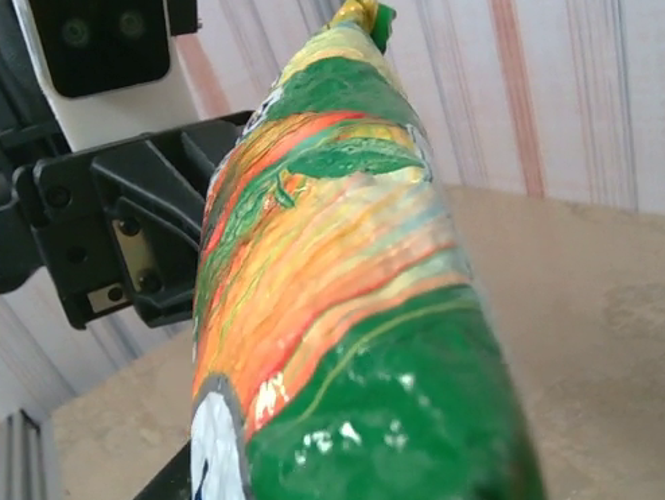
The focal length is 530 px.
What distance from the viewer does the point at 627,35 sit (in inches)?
21.74

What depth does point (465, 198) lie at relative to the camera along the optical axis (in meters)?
0.833

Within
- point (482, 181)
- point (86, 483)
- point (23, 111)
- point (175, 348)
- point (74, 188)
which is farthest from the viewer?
point (482, 181)

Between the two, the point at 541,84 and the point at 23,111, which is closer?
the point at 23,111

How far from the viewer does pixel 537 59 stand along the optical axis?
0.650 metres

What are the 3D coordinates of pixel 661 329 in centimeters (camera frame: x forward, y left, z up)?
(47.0, -28.5, -6.9)

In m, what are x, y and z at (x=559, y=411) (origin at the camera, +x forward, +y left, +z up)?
(0.431, -0.183, -0.131)

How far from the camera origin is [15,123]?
216 millimetres

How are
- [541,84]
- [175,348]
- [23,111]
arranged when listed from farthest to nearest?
[175,348], [541,84], [23,111]

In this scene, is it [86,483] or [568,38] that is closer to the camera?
[86,483]

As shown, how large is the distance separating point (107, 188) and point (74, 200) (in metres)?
0.014

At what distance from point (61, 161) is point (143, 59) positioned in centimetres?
4.5

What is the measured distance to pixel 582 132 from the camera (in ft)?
2.131

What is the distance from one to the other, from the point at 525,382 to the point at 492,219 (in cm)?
32.4

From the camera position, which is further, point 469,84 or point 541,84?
point 469,84

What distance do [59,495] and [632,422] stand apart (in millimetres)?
561

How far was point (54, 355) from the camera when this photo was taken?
2.500ft

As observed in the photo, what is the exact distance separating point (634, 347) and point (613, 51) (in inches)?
12.20

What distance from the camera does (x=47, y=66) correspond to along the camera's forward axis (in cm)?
16.6

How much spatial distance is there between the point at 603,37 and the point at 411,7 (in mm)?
289

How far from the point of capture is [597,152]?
25.43 inches

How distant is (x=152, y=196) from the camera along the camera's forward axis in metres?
0.161

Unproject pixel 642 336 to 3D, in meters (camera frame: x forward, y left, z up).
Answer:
(0.471, -0.270, -0.075)
